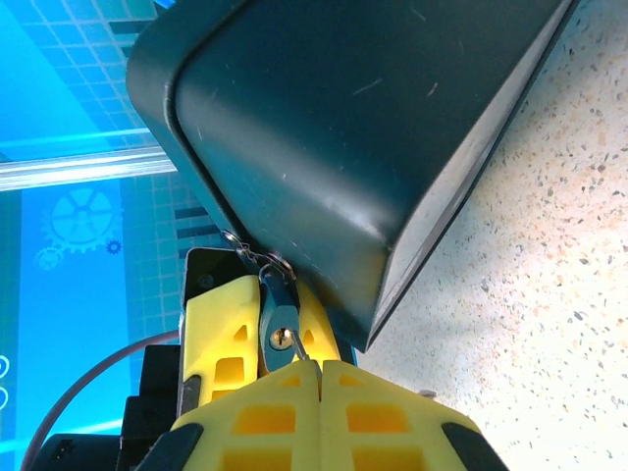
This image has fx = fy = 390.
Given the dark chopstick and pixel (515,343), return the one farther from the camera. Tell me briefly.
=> I'd need a view that shows the dark chopstick, and this one doesn't.
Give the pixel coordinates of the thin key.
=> (298,348)
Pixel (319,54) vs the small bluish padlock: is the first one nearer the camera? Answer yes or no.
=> yes
